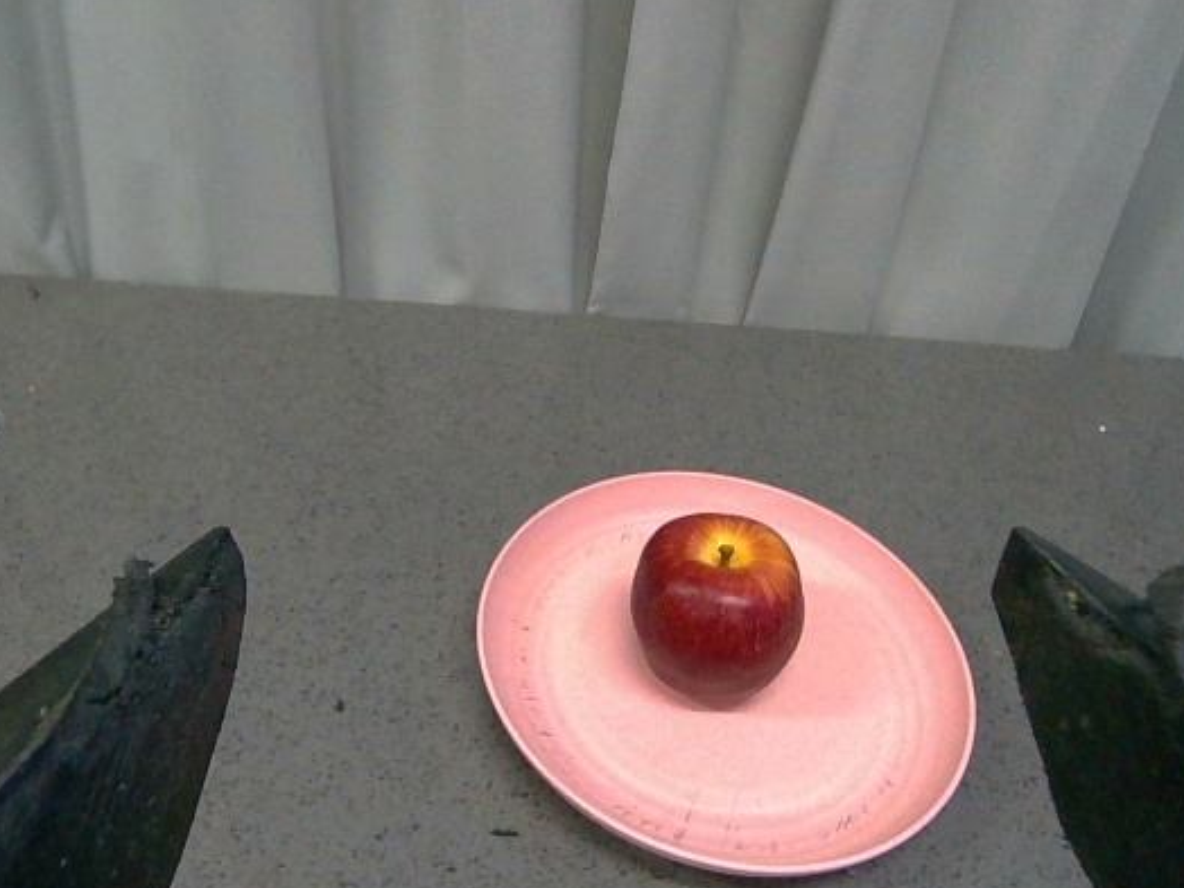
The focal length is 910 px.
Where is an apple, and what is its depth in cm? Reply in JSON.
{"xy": [717, 595], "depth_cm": 38.0}
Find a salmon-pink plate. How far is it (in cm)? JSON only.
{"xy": [823, 773], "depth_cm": 38.8}
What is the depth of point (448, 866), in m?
0.350
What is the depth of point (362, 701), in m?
0.412
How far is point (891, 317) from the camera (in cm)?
72.7
